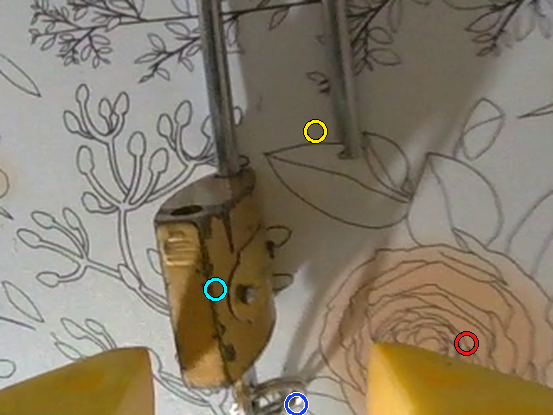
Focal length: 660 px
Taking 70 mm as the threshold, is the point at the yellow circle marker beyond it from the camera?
yes
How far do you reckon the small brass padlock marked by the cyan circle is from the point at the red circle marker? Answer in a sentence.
Between the small brass padlock marked by the cyan circle and the point at the red circle marker, the distance is 51 mm.
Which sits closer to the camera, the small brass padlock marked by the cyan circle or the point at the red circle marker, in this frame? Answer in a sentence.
For the small brass padlock marked by the cyan circle versus the point at the red circle marker, closer to the camera is the small brass padlock marked by the cyan circle.
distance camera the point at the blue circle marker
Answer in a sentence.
Along the camera's viewing axis, the point at the blue circle marker is 129 mm out.
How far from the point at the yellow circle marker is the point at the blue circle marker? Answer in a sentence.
In the real scene, the point at the blue circle marker and the point at the yellow circle marker are separated by 52 mm, point to point.
